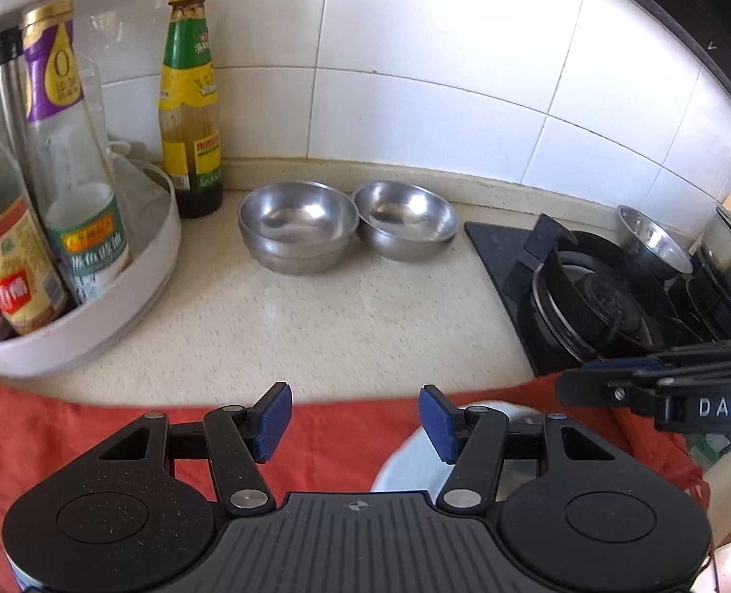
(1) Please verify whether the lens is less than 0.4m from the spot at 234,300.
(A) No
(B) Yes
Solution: B
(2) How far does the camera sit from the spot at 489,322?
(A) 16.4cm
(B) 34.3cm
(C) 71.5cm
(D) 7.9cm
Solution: B
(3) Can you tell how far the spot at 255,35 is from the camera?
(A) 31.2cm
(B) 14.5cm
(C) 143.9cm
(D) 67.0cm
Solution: A
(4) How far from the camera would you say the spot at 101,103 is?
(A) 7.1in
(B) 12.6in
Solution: A
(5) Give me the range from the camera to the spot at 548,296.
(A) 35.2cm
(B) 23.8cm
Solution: A
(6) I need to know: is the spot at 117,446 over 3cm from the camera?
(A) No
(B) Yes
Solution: B
